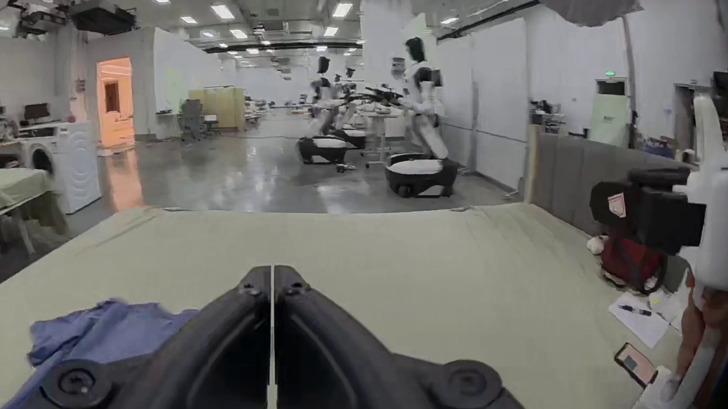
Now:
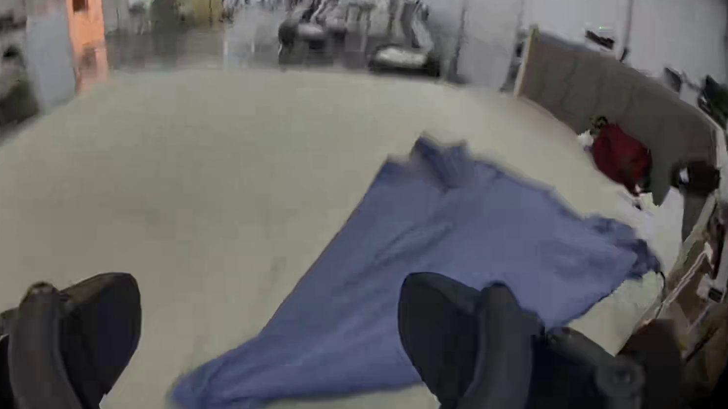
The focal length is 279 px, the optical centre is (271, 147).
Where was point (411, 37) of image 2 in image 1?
[425, 145]
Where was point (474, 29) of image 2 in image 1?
[486, 121]
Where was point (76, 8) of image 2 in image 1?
[108, 108]
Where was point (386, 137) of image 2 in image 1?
[367, 304]
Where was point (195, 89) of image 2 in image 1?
[199, 240]
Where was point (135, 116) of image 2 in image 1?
[142, 269]
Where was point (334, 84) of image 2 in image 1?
[332, 232]
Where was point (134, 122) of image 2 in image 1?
[140, 276]
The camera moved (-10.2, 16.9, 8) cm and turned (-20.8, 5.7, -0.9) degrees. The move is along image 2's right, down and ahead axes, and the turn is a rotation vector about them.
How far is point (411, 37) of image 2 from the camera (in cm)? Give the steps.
In image 1: (425, 145)
Lens distortion: too large to triangulate
Depth: about 242.3 cm
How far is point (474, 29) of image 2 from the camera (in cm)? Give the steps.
In image 1: (486, 121)
Lens distortion: too large to triangulate
Depth: about 252.6 cm
